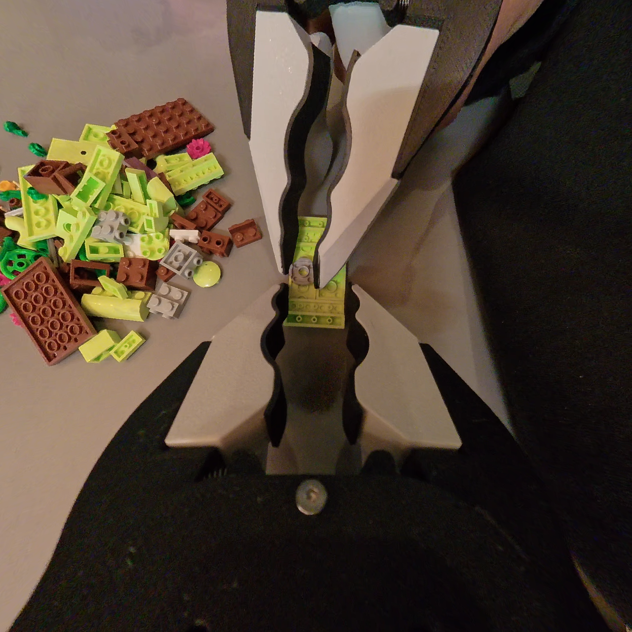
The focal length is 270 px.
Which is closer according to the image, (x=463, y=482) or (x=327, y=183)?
(x=463, y=482)

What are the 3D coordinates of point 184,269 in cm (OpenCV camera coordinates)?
(-7.1, -2.5, 14.2)

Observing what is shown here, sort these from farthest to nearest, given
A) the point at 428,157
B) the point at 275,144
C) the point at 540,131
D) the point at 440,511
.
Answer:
the point at 428,157 → the point at 540,131 → the point at 275,144 → the point at 440,511

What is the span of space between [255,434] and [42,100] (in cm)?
27.0

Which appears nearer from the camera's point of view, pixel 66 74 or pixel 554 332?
pixel 554 332

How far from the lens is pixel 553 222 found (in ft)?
0.413

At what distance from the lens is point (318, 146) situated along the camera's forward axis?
0.554 ft

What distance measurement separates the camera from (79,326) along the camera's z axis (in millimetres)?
138

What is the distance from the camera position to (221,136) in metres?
0.176

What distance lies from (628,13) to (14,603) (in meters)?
0.367

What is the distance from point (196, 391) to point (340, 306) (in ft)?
0.289

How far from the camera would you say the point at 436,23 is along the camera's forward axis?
7.9 cm

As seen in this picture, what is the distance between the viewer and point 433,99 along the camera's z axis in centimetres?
8.7

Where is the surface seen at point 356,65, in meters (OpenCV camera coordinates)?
(0.014, -0.086, 0.091)

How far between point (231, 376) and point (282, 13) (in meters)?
0.126

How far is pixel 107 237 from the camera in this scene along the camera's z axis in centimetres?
13.9

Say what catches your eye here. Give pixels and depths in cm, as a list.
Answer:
- grey table (102,68): 18.7 cm
- small grey round plate (301,273): 15.0 cm

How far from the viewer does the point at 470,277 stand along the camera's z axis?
15.7 centimetres
